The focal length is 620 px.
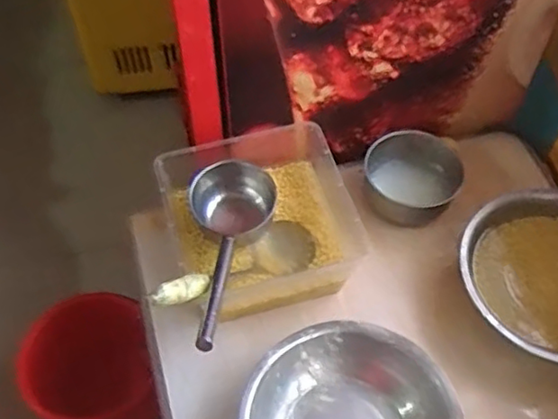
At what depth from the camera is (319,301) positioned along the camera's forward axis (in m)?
1.082

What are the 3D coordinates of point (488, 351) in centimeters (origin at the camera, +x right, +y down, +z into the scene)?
(34.7, 23.6, 102.0)

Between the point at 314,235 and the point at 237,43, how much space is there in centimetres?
34.3

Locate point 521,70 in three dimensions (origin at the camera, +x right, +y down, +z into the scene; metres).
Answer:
(0.451, -0.255, 1.192)

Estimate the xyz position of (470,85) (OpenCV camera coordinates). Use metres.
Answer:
(0.358, -0.231, 1.198)

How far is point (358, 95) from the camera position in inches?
45.63

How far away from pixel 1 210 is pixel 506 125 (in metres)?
1.446

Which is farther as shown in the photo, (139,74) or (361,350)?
(139,74)

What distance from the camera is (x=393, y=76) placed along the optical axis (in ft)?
3.725

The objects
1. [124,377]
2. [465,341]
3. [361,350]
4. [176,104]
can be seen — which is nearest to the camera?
[361,350]

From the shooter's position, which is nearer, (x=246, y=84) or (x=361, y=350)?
(x=361, y=350)

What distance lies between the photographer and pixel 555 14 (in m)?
1.095

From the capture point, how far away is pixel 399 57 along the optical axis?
3.616 feet

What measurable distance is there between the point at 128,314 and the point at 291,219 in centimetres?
45.8

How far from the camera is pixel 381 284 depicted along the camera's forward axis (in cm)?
110.9

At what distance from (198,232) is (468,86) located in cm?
57.9

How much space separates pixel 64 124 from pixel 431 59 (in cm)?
126.5

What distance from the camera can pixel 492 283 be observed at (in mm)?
1047

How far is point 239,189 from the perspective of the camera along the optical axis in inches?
42.40

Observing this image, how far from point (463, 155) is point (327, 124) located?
271 millimetres

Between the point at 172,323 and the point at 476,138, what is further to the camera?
the point at 476,138

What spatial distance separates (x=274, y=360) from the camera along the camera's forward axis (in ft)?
3.052

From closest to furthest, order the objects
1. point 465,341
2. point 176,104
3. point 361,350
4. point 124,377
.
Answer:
point 361,350
point 465,341
point 124,377
point 176,104
